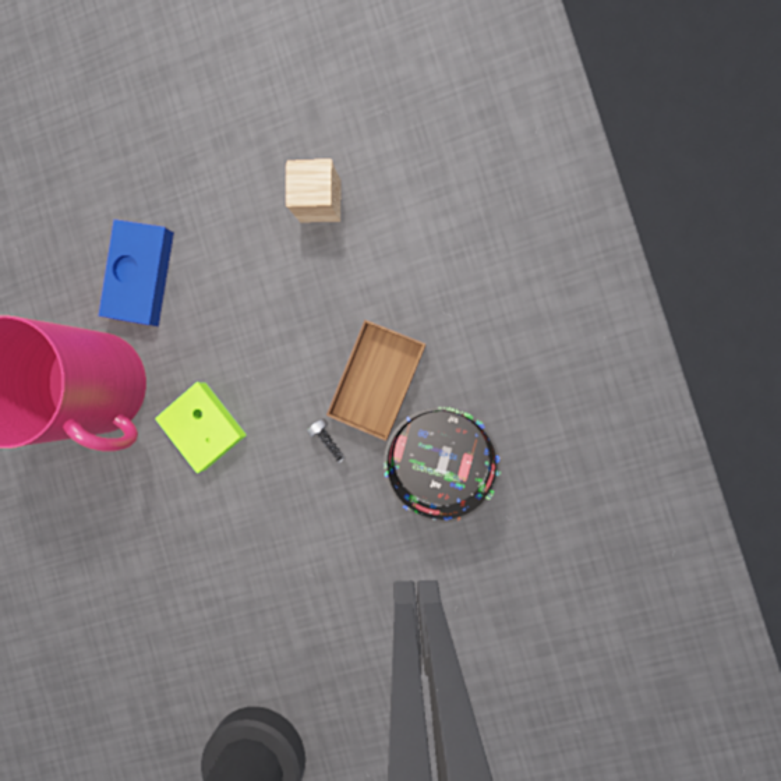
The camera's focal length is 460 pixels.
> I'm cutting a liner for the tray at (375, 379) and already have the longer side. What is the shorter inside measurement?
5.2 cm.
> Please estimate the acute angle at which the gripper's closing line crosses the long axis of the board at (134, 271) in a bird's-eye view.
79 degrees.
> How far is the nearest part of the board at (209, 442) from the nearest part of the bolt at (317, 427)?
5.9 cm.
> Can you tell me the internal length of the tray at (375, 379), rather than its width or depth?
8.4 cm.
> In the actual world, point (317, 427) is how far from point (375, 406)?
5.3 cm.
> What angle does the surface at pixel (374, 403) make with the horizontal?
0 degrees.
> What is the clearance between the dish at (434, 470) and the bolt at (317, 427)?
3.8 cm.
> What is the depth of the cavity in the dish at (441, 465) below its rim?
3.4 cm.
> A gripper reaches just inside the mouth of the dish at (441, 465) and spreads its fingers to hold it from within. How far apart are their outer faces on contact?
8.6 cm.
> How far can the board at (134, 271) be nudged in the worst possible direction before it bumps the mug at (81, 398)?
1.4 cm.
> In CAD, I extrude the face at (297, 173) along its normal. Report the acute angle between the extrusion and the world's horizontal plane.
90 degrees.
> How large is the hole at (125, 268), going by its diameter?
2.5 cm.
